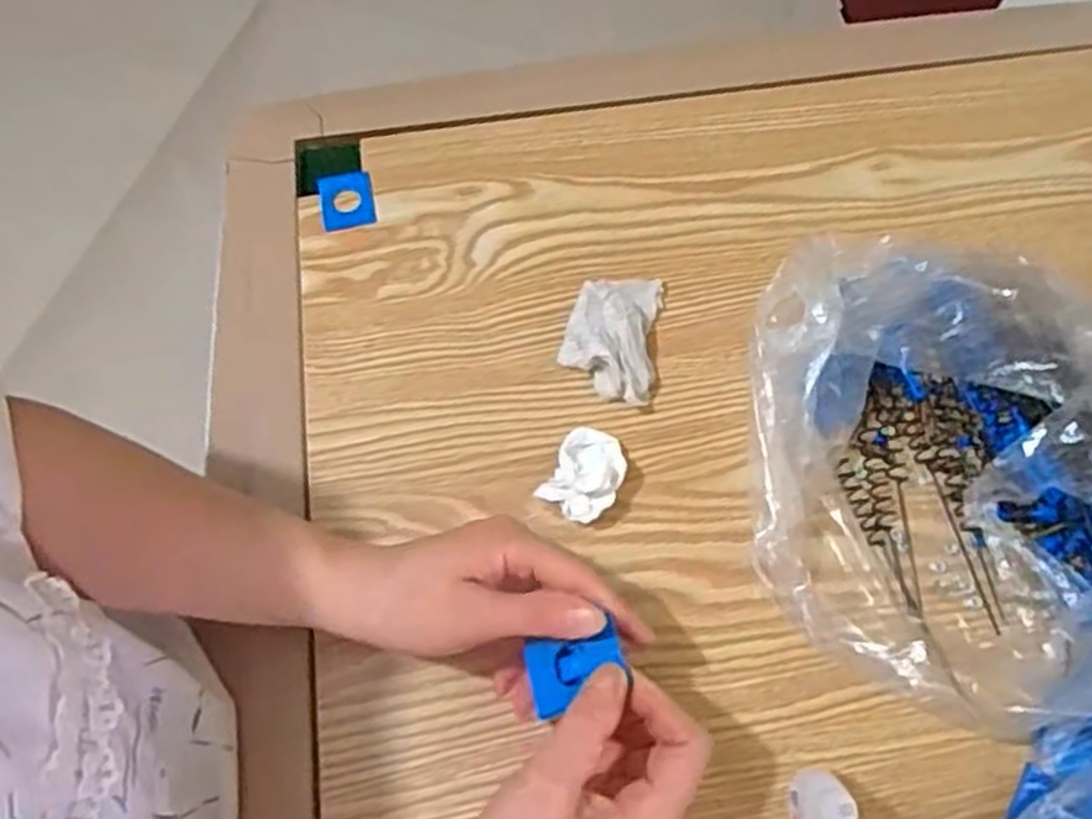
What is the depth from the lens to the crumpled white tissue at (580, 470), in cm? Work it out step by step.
Edge pixels: (609, 434), (564, 519)
True span across the line of sight ≈ 5.1 cm
Apparent span = √((609 − 564)² + (519 − 434)²) = 96 px
Focal length ≈ 890 px
Depth = focal length × true span ÷ apparent span = 890 × 5.1 ÷ 96 = 47.3 cm
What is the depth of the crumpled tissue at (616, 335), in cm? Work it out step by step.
Edge pixels: (625, 280), (626, 405)
True span across the line of sight ≈ 7.2 cm
Apparent span = √((626 − 625)² + (405 − 280)²) = 125 px
Depth = focal length × true span ÷ apparent span = 890 × 7.2 ÷ 125 = 51.3 cm
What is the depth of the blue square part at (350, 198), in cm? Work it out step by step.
Edge pixels: (319, 206), (374, 197)
True span across the line of sight ≈ 3.5 cm
Apparent span = √((374 − 319)² + (206 − 197)²) = 56 px
Depth = focal length × true span ÷ apparent span = 890 × 3.5 ÷ 56 = 55.6 cm
